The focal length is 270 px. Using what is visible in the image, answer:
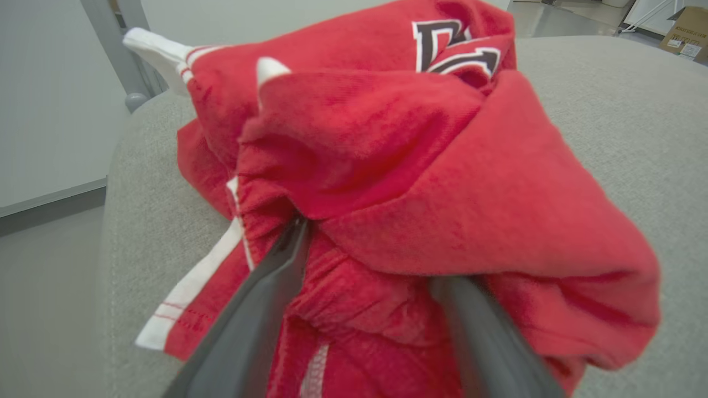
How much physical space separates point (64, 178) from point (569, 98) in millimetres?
855

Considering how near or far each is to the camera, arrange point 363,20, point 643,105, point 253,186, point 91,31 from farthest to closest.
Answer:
point 91,31, point 643,105, point 363,20, point 253,186

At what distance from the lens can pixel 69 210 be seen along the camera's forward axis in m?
0.60

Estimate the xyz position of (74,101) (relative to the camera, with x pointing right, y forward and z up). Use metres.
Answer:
(-0.506, 0.459, 0.213)

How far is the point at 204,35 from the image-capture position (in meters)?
0.50

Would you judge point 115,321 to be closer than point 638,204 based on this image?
Yes

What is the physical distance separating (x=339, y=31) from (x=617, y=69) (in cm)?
41.7

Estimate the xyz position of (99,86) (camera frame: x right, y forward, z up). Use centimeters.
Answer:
(-46.3, 46.5, 24.3)

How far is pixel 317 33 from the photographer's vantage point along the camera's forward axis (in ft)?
0.37

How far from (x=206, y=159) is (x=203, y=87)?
0.04 m

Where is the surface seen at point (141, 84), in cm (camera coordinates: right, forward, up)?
(-40.6, 49.7, 25.9)

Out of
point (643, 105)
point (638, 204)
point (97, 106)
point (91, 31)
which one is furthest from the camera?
point (97, 106)

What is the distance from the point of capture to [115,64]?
45.8cm

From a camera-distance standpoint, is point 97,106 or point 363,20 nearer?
point 363,20

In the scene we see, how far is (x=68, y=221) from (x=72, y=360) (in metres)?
0.36

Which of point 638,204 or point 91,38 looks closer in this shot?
point 638,204

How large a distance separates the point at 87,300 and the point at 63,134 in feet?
1.05

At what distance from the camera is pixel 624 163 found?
0.20m

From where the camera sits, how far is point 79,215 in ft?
2.05

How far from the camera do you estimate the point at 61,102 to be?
1.472ft

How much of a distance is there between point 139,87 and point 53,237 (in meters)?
0.41

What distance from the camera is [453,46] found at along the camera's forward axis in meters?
0.11

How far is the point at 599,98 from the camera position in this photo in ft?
0.88
